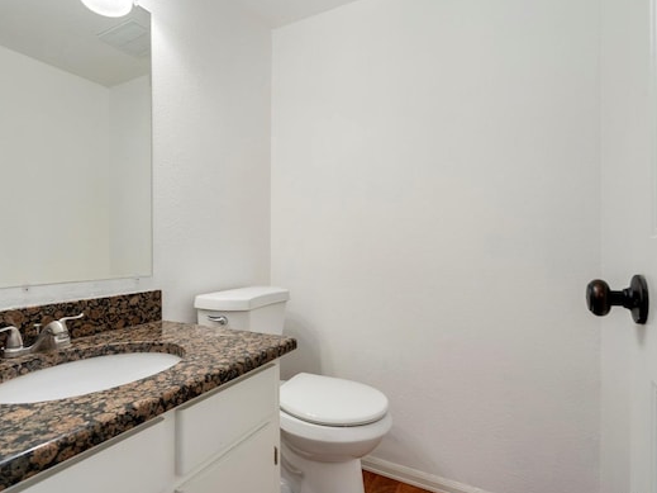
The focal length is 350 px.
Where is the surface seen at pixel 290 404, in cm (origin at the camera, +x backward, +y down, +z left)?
(-128, 58, 14)

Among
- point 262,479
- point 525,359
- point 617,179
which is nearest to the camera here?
point 262,479

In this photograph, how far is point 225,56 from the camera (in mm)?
1617

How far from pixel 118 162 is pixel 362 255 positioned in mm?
1098

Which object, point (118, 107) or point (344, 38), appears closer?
point (118, 107)

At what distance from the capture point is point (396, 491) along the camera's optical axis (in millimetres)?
1596

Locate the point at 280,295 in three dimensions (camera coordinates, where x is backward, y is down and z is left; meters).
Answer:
(-1.55, 0.22, 0.22)

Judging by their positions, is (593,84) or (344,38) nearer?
(593,84)

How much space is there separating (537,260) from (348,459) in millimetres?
1030

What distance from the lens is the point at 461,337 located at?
5.09 feet

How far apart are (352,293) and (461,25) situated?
1.26 metres

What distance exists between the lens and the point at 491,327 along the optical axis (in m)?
1.51

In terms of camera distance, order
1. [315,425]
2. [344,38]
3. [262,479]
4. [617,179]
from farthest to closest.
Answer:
[344,38] → [315,425] → [617,179] → [262,479]

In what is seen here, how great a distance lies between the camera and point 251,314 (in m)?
1.39

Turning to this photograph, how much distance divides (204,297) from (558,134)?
58.8 inches

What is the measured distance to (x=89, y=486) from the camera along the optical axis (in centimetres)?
49

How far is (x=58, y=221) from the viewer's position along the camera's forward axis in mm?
970

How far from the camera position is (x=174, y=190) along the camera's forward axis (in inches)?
53.0

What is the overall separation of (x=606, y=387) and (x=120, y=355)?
1.55 m

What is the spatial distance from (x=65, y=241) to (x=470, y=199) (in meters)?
1.49

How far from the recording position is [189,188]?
1416 mm

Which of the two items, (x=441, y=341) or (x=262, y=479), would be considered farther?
(x=441, y=341)

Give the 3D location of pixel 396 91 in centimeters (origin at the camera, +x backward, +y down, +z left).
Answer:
(-166, -71, -31)
